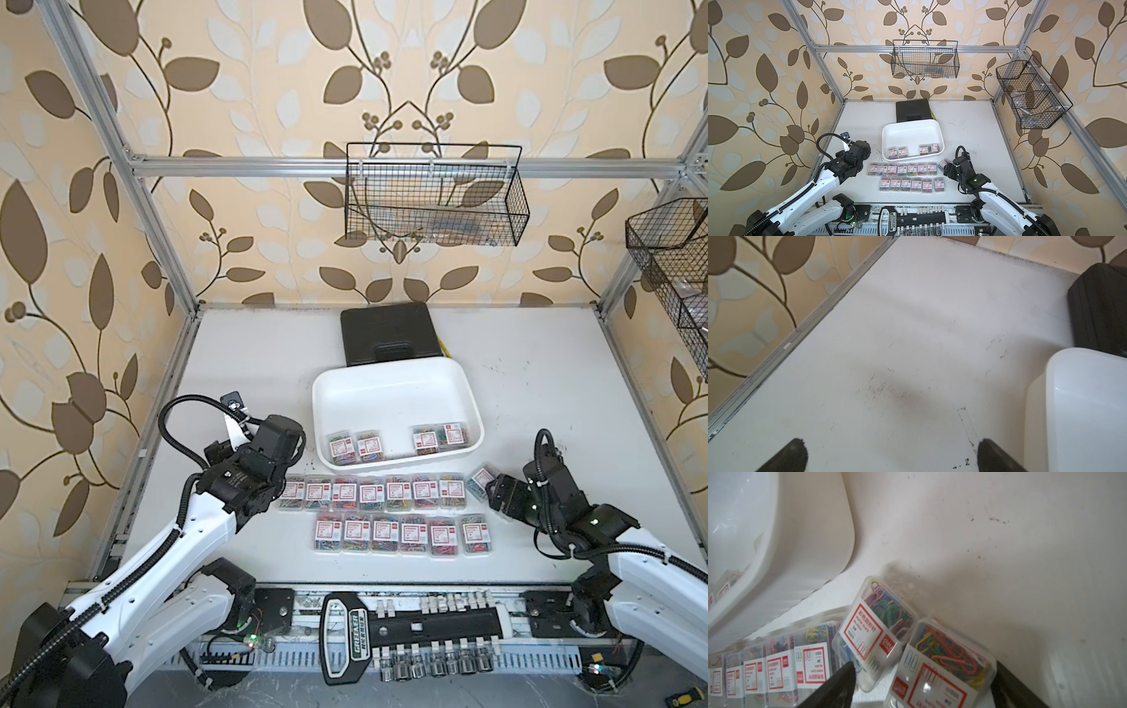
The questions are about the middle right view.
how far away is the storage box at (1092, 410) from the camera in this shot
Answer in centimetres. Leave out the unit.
23.8
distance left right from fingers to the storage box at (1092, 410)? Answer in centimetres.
right 26.9
